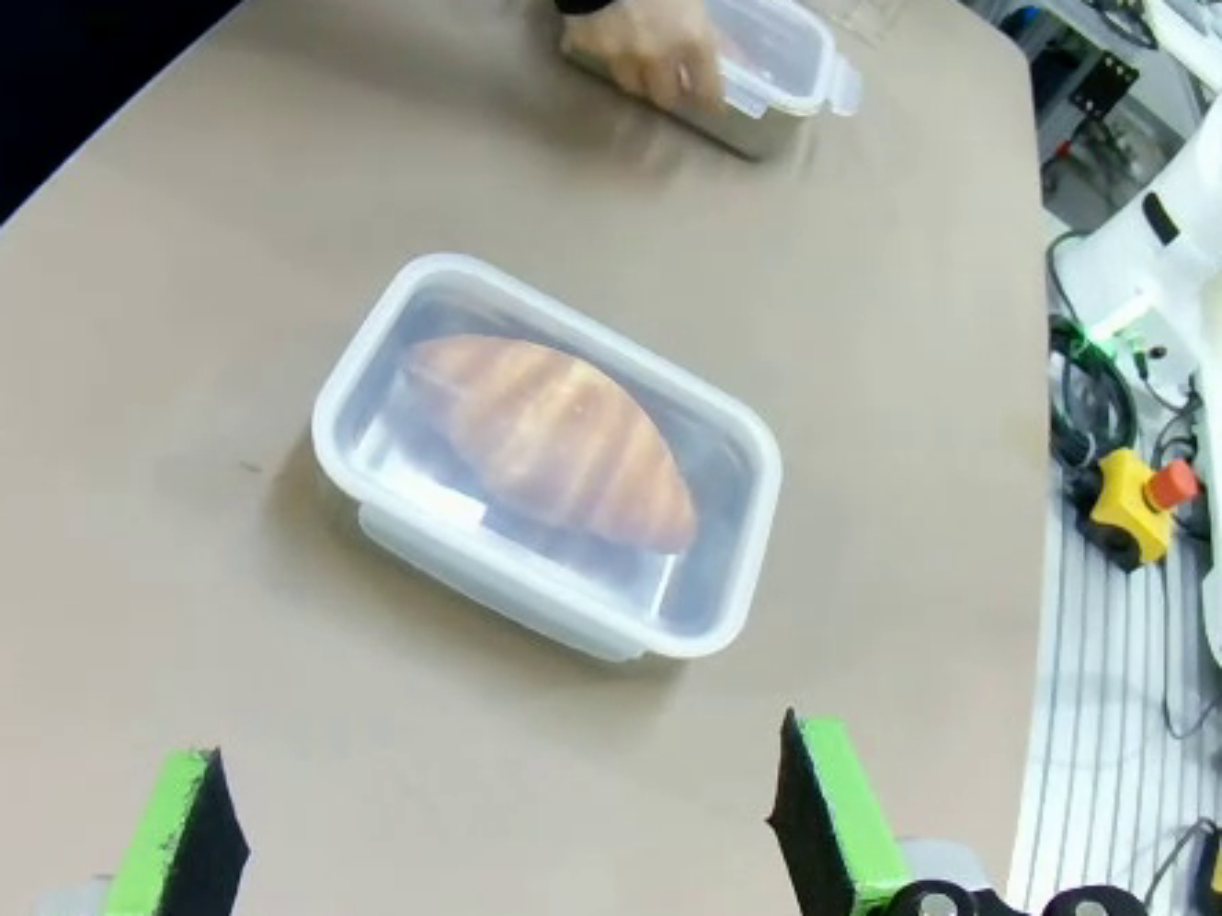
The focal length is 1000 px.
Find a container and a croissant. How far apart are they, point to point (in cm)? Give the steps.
Container: at (448, 456), depth: about 42.5 cm
Croissant: at (566, 448), depth: about 42.1 cm
Offset across the image: about 5.0 cm
Depth offset = 42.5 - 42.1 = 0.4 cm
Straight-line distance = sqrt(offset across the image^2 + depth offset^2) = sqrt(5.0^2 + 0.4^2) = 5.0 cm
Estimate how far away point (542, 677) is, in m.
0.418
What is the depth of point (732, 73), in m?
0.593
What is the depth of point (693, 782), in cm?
41.5
